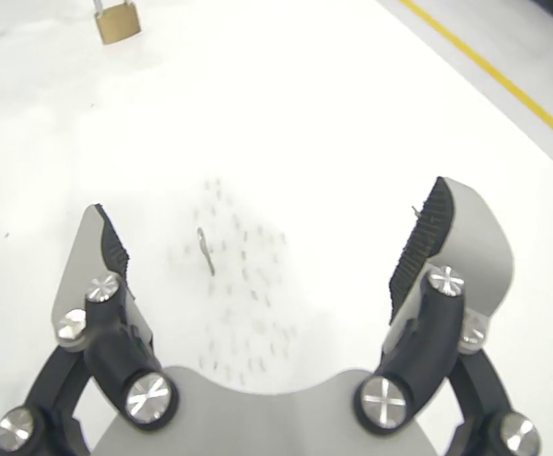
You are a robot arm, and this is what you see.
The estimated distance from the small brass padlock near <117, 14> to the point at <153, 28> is 5 centimeters.
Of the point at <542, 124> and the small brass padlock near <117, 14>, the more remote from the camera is the point at <542, 124>.
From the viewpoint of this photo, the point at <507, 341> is 25 centimeters away.
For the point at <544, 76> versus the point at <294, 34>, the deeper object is the point at <544, 76>.
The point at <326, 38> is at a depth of 38 centimeters.
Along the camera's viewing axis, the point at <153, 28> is 34 centimeters out.
